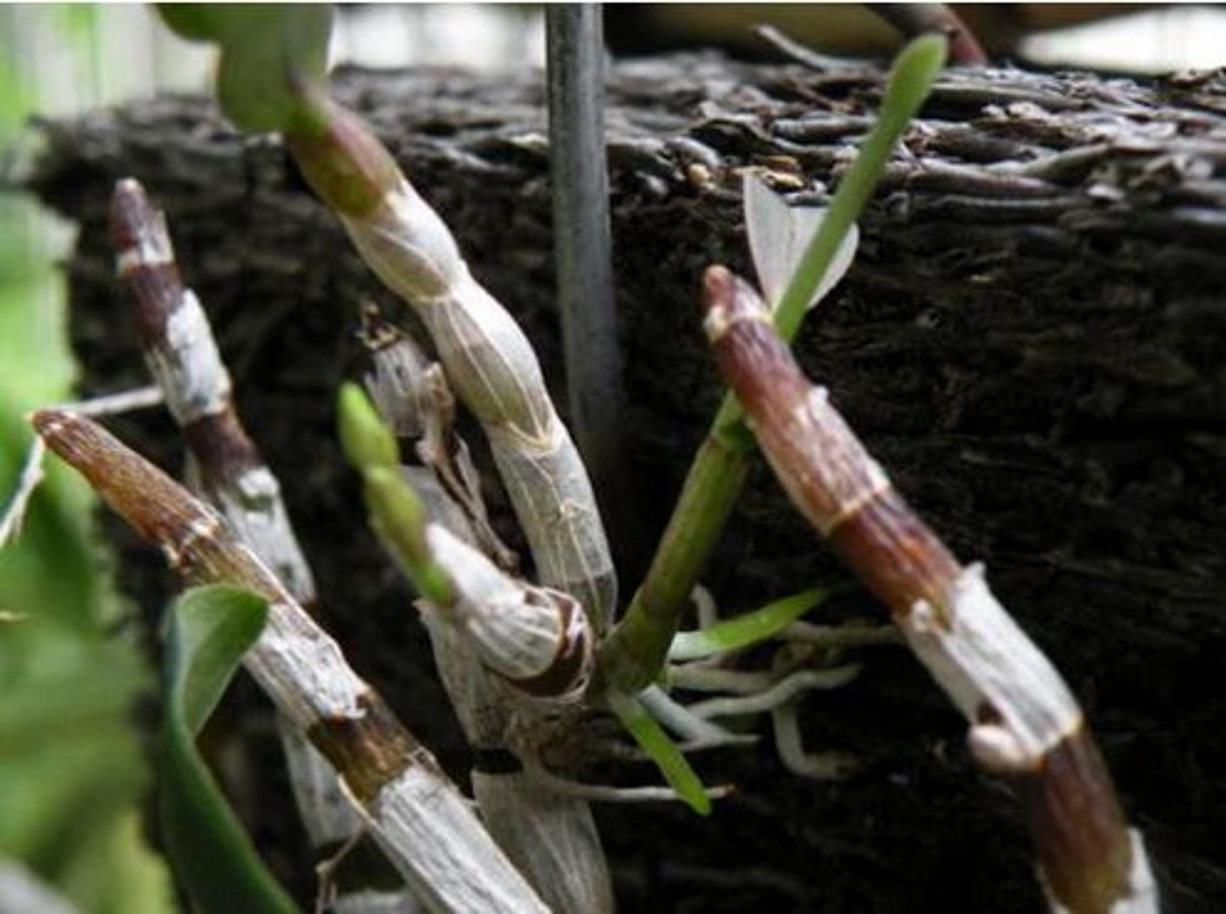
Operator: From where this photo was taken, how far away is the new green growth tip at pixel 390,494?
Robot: 19.0 cm.
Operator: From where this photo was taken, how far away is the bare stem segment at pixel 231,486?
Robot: 28.8 cm.
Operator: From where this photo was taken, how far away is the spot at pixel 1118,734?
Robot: 24.5 cm.
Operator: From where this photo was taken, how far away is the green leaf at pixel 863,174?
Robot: 20.7 cm.
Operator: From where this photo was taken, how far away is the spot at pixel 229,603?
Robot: 22.5 cm.
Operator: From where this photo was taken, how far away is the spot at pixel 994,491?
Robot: 24.1 cm.
